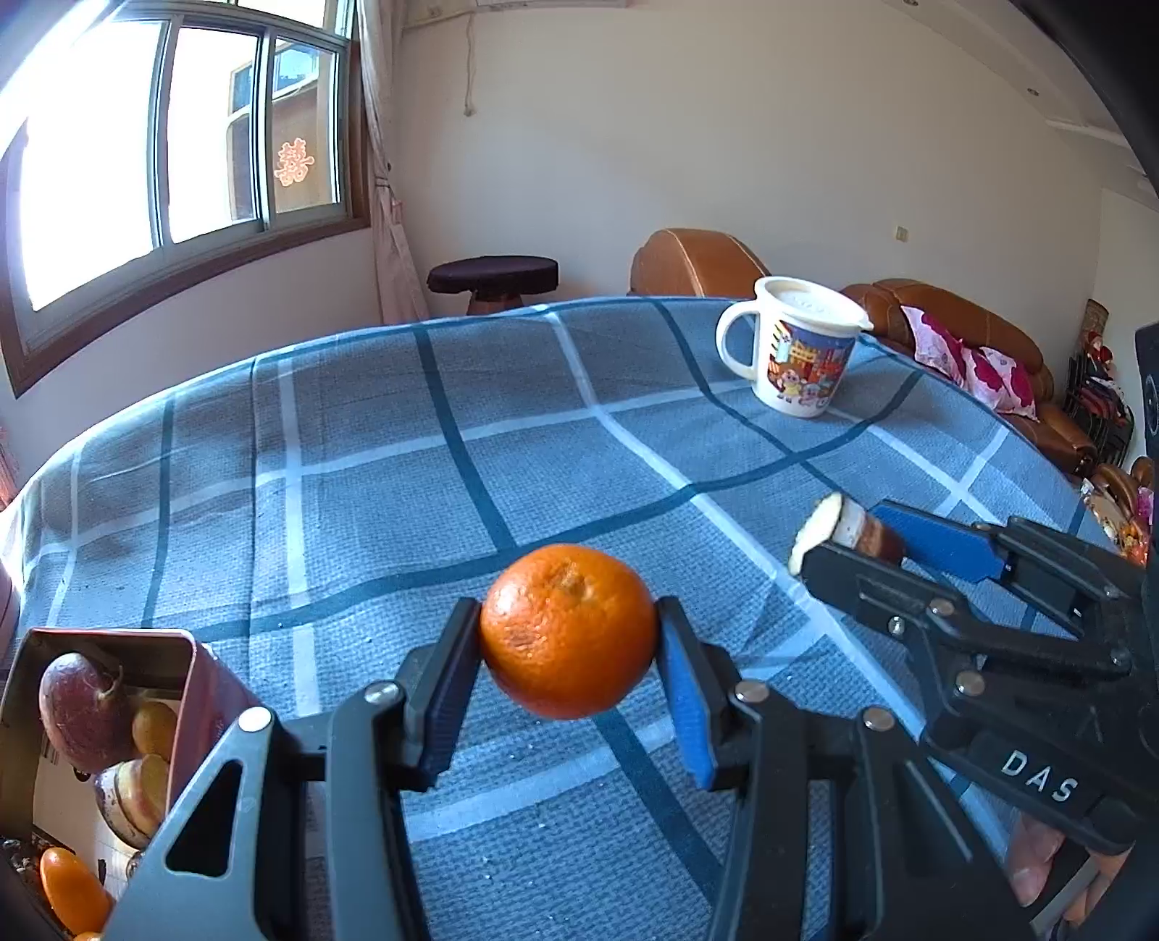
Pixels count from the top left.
the small orange fruit at column 569, row 619 grasp width - 0.043 metres
greater camera distance (the small orange fruit at column 569, row 619, the dark stool at column 497, row 282) - The dark stool
